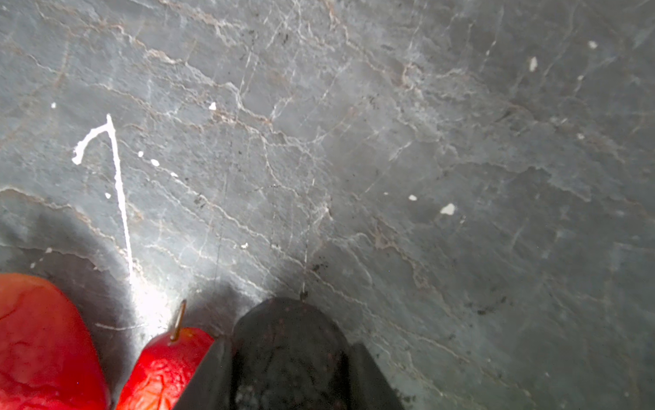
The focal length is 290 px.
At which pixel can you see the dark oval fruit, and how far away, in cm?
[285, 379], 7.2 cm

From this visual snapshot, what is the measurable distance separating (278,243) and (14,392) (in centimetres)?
10.3

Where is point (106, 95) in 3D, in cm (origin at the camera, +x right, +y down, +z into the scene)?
(-9.5, -4.4, 11.3)

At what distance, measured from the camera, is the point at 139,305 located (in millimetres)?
123

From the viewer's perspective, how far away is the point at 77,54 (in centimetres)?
11.1

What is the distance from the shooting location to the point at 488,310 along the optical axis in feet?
0.46

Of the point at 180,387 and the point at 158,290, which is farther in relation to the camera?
the point at 158,290

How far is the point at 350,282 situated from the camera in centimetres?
13.1

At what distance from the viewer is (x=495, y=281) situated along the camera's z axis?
0.14m

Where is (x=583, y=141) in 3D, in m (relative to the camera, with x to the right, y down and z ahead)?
(0.107, -0.026, 0.136)

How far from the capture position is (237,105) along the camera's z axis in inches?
4.70

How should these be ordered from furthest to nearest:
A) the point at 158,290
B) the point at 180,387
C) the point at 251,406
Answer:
the point at 158,290 > the point at 180,387 > the point at 251,406

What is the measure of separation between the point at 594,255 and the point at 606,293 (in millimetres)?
17

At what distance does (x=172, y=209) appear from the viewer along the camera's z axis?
121 millimetres

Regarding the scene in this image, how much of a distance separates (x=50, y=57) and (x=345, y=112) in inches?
5.04

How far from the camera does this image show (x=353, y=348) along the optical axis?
0.271 ft

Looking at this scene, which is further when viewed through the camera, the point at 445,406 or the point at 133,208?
the point at 445,406

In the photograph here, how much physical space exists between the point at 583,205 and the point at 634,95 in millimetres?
47
